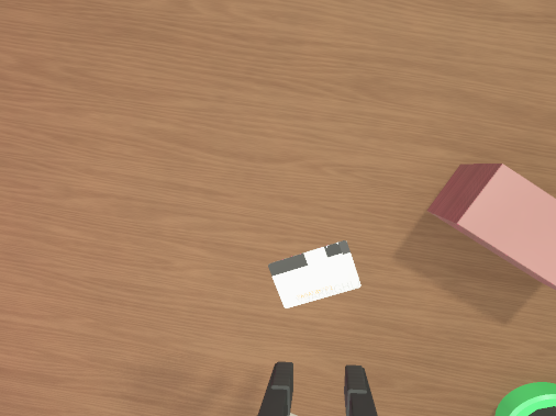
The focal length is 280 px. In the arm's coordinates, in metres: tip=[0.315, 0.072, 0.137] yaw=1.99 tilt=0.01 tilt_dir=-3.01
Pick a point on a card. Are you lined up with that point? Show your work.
Card: pixel (314, 274)
Where the gripper would land: (320, 271)
Error right in the image ≈ -0.007 m
Error up in the image ≈ -0.005 m
Image right, in the arm's axes = (cos(yaw), sin(yaw)) = (cos(1.99), sin(1.99)) = (-0.407, 0.913)
Image up, in the arm's axes = (-sin(yaw), cos(yaw)) = (-0.913, -0.407)
Move = error right × image right + error up × image up = -0.007 × (-0.407, 0.913) + (-0.005) × (-0.913, -0.407) = (0.007, -0.004) m
Target = tip + move = (0.315, 0.072) + (0.007, -0.004) = (0.322, 0.068) m
Length of the move = √(0.007² + (-0.004)²) = 0.008 m
Lined up (within 0.02 m)? 0.008 < 0.02, so yes
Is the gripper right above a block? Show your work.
Block: pixel (530, 231)
Where the gripper would land: (320, 271)
Error right in the image ≈ 0.155 m
Error up in the image ≈ 0.060 m
Image right, in the arm's axes = (cos(yaw), sin(yaw)) = (cos(1.99), sin(1.99)) = (-0.407, 0.913)
Image up, in the arm's axes = (-sin(yaw), cos(yaw)) = (-0.913, -0.407)
Move = error right × image right + error up × image up = 0.155 × (-0.407, 0.913) + 0.060 × (-0.913, -0.407) = (-0.118, 0.117) m
Target = tip + move = (0.315, 0.072) + (-0.118, 0.117) = (0.197, 0.189) m
Length of the move = √((-0.118)² + 0.117²) = 0.166 m
Lined up (within 0.02 m)? 0.166 ≥ 0.02, so no
